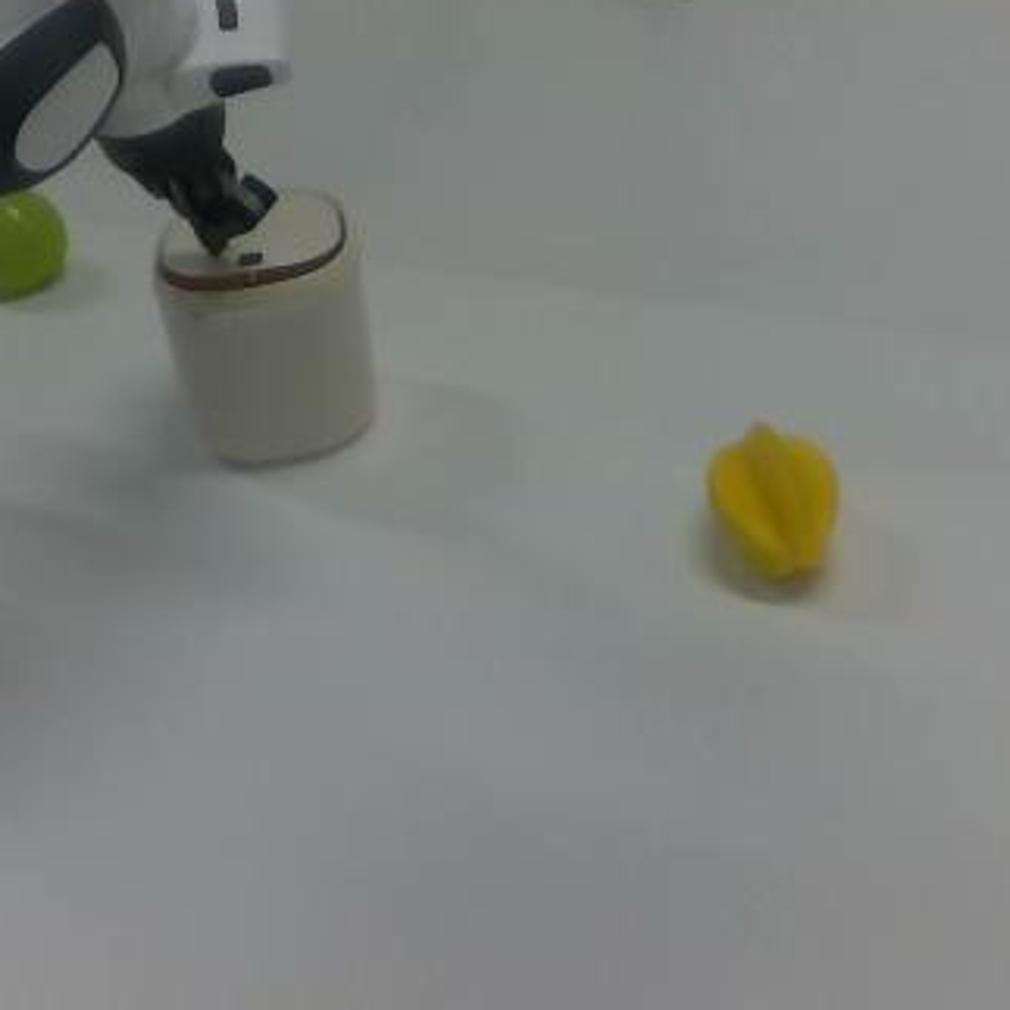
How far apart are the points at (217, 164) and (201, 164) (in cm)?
1.3
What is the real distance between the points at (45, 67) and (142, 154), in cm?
16.2
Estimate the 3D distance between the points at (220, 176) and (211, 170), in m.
0.012
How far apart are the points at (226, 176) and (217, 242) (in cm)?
9.8
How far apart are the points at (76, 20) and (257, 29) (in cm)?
13.1
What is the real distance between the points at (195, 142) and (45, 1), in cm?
18.0
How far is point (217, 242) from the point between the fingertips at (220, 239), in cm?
1.6
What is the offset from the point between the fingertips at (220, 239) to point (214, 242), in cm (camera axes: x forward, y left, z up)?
-1.6, 0.2, -0.3
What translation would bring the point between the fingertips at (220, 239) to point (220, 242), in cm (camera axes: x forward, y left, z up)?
-2.0, -0.2, -0.3
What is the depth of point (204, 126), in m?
1.043
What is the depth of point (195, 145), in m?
1.045
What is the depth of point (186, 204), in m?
1.113
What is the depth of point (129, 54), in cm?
95.3
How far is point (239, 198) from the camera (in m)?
1.084
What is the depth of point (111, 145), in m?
1.040
